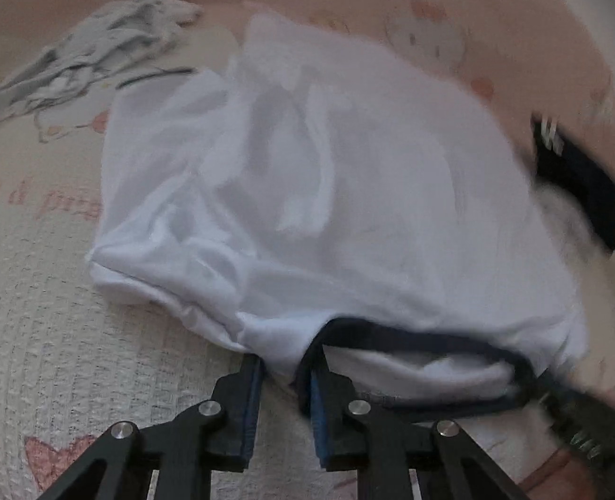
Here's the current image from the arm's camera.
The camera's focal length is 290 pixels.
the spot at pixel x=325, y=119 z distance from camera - 8 inches
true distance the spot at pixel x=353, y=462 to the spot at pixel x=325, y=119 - 8 inches
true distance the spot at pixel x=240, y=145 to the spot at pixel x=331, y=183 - 2 inches
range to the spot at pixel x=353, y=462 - 3 inches
